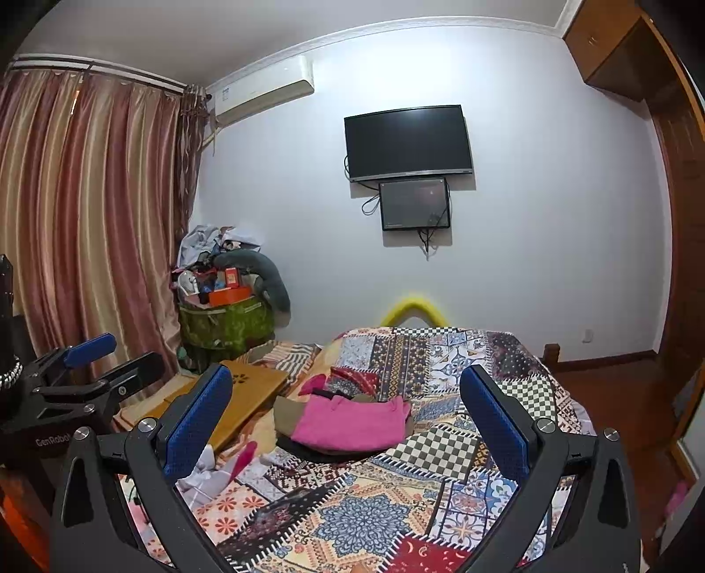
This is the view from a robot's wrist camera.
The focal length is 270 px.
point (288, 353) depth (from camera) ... 4 feet
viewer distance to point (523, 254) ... 4 feet
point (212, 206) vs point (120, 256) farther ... point (212, 206)
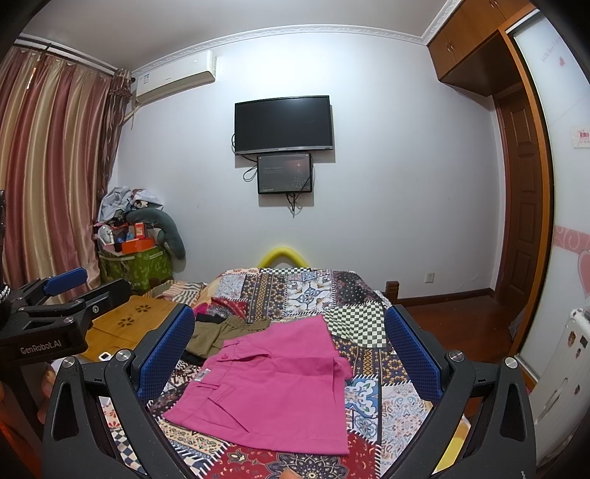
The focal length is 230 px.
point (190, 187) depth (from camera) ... 6 feet
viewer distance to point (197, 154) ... 5 feet
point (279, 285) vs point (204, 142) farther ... point (204, 142)
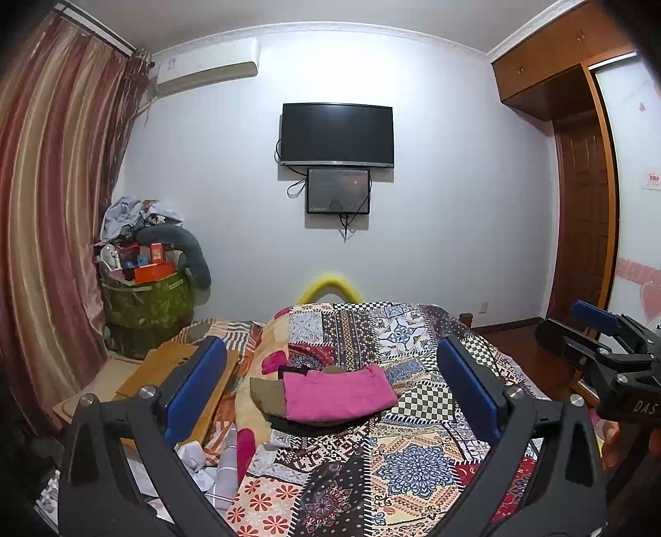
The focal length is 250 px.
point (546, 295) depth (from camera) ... 6 feet
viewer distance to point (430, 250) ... 6 feet
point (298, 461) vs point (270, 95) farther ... point (270, 95)
